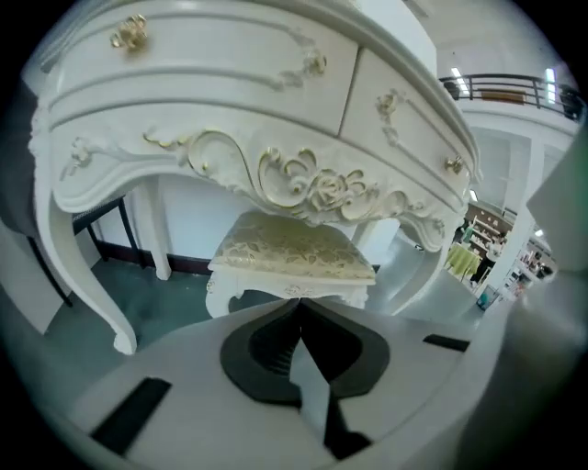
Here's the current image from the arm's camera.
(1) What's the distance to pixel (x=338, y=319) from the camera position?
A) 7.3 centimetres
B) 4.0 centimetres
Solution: A
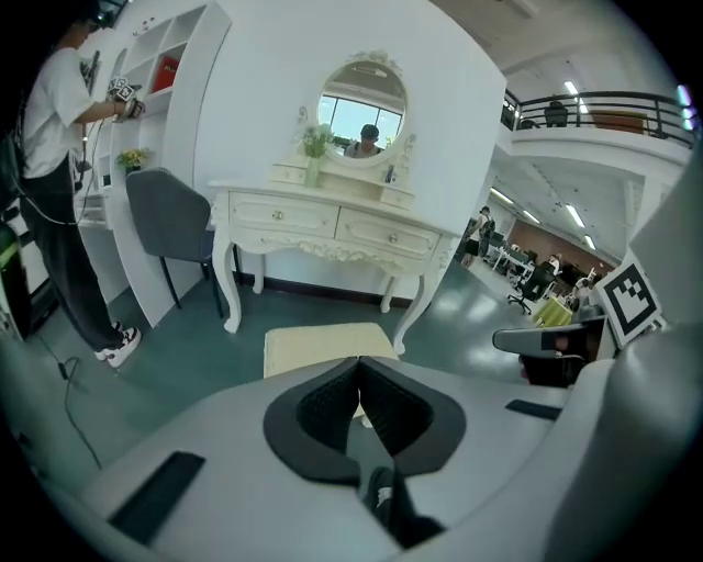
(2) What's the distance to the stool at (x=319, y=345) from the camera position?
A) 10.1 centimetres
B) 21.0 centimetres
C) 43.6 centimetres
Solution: C
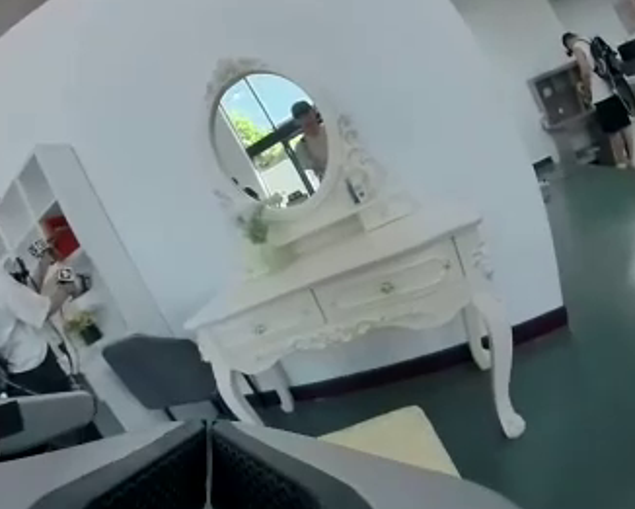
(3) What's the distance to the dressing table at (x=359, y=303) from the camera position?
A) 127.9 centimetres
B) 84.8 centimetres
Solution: B
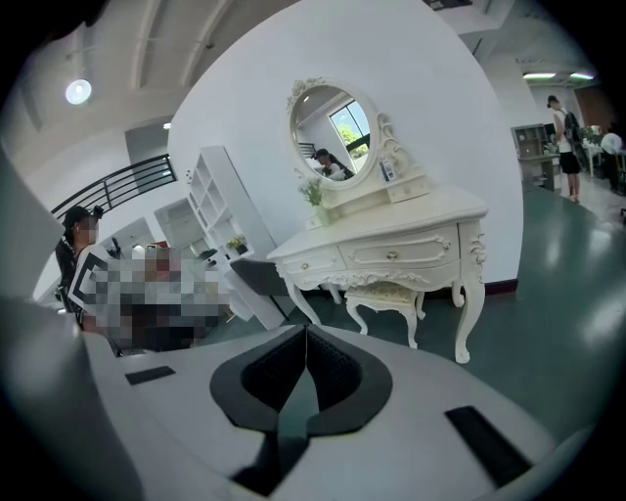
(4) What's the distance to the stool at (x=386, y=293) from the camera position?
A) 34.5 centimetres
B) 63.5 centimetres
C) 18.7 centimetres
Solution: B
